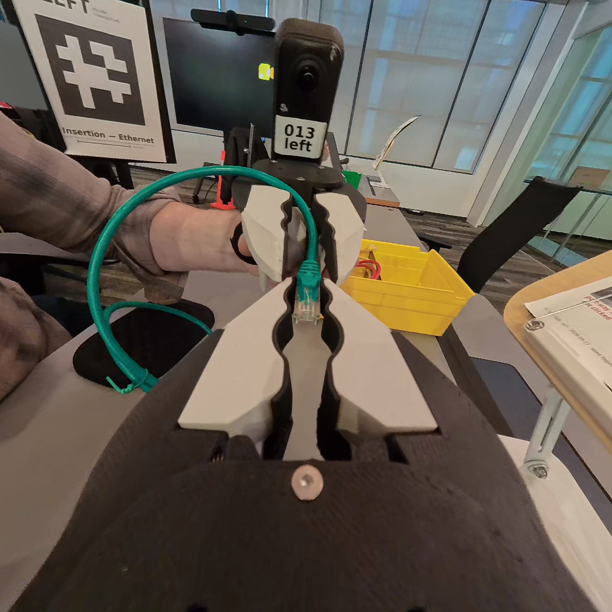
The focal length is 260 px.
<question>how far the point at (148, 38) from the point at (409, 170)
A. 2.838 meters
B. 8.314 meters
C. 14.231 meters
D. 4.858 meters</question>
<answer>D</answer>
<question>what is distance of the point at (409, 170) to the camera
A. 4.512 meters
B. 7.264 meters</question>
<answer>A</answer>
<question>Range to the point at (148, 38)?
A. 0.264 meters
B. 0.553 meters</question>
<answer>B</answer>
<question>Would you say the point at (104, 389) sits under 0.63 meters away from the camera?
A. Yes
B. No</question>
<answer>A</answer>
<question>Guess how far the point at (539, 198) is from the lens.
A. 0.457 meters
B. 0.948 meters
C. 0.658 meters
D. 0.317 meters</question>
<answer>B</answer>
